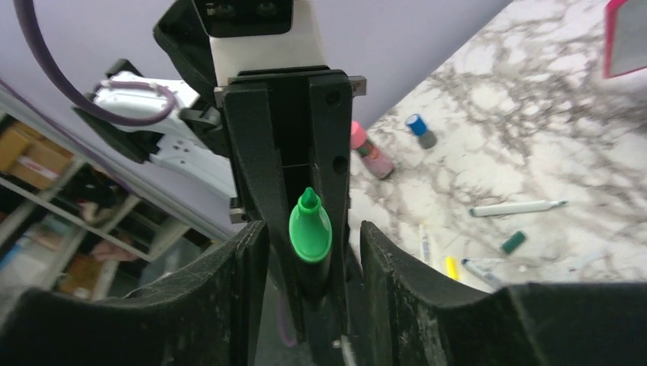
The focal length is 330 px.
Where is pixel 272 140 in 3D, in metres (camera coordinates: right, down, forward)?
(-0.025, -0.021, 0.159)

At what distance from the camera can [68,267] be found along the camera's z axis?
2.144 meters

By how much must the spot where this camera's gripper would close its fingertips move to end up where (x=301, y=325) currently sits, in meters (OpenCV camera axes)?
(-0.006, 0.045, 0.001)

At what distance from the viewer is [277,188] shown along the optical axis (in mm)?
160

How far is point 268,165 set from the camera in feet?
0.525

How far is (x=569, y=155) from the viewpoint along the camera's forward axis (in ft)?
1.382

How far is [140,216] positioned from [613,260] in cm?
272.1

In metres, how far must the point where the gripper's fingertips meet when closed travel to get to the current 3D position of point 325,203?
0.016

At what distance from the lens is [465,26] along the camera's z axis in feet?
2.552

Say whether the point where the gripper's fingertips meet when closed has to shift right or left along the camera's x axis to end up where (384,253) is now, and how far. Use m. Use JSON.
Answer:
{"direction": "right", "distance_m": 0.023}

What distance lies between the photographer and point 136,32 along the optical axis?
2.035 ft

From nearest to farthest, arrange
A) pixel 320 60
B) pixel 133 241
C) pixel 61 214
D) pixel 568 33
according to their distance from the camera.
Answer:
1. pixel 320 60
2. pixel 568 33
3. pixel 61 214
4. pixel 133 241

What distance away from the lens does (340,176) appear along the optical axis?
164 millimetres

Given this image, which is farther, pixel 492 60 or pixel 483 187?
pixel 492 60

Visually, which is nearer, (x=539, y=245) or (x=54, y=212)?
(x=539, y=245)

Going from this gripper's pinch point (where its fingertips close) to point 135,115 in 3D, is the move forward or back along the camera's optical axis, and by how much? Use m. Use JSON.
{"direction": "forward", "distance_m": 0.223}

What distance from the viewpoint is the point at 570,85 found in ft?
1.592

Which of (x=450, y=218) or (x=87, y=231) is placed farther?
(x=87, y=231)

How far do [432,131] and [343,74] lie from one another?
1.645ft

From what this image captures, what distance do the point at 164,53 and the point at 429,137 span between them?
537 mm

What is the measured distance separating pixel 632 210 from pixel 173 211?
0.815m

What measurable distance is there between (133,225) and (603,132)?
2.761m

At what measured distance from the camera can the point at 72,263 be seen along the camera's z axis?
2174 millimetres

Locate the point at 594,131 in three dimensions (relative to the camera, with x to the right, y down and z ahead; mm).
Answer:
(344, -69, 418)

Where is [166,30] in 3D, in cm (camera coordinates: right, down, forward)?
(-10.0, -9.7, 20.6)

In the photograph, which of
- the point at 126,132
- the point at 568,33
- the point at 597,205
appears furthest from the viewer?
the point at 568,33

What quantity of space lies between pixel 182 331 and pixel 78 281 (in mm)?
2678
